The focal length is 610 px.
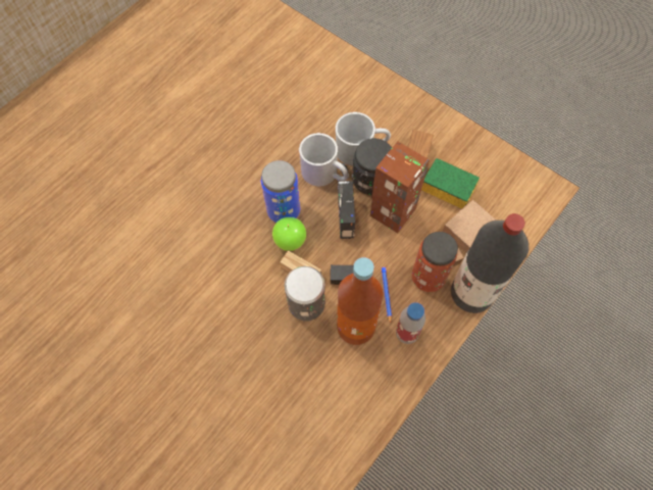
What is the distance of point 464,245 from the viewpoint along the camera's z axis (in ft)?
4.066

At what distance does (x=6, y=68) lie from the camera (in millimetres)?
1367

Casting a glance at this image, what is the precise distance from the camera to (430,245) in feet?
3.619

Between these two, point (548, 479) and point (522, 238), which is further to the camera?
point (548, 479)

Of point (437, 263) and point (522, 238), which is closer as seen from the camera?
point (522, 238)

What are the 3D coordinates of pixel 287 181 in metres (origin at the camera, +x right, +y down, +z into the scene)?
(-0.075, -0.121, 1.162)

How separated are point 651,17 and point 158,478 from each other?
248.6 centimetres

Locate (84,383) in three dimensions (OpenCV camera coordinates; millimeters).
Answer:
(-456, 260, 1149)

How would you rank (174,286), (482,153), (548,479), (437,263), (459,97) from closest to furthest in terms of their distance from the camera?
(437,263) < (174,286) < (482,153) < (548,479) < (459,97)

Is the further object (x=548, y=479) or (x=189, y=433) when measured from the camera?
(x=548, y=479)

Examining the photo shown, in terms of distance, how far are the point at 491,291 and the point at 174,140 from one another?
767 millimetres

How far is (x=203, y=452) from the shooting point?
1.096 m

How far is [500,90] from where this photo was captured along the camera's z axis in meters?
2.301

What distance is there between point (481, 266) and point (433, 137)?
1.375 feet

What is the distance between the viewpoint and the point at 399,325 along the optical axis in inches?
44.35

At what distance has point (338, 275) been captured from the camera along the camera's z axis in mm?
1209

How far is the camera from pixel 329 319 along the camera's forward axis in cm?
119.9

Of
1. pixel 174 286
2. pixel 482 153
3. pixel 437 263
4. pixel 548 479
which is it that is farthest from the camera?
pixel 548 479

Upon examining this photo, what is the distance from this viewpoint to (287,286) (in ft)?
3.644

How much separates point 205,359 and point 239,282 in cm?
16.8

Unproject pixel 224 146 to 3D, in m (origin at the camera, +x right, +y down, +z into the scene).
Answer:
(-0.228, -0.221, 1.369)

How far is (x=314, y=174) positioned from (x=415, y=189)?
228 mm

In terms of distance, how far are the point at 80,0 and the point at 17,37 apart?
0.170 m
